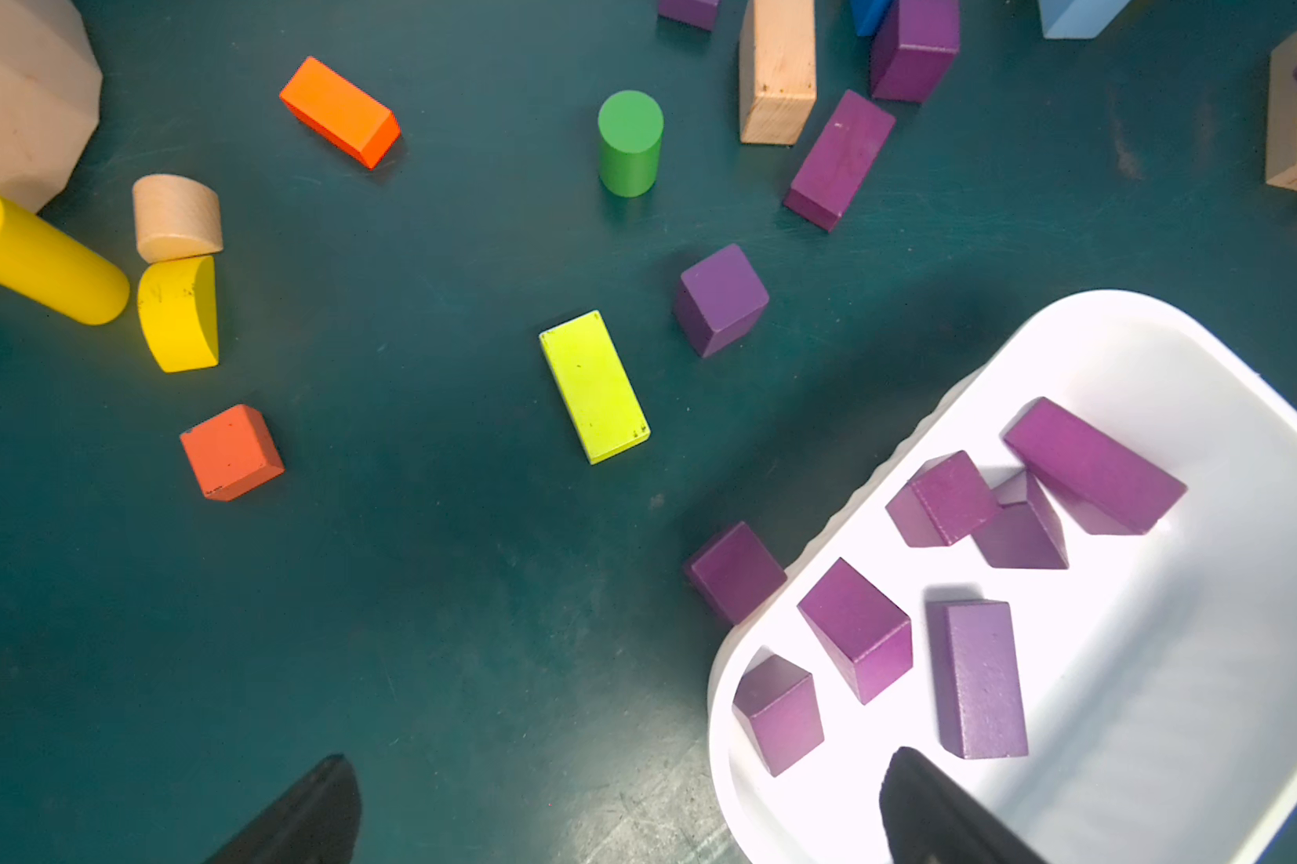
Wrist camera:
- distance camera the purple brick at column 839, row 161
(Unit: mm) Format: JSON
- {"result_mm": 255}
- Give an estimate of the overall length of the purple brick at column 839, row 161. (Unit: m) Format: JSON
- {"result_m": 0.061}
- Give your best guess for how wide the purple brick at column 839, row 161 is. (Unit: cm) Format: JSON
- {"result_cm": 2.9}
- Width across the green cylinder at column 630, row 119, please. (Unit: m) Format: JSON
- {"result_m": 0.027}
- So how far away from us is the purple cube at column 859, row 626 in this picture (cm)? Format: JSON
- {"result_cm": 21.6}
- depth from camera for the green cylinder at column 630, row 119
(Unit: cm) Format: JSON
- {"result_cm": 23.7}
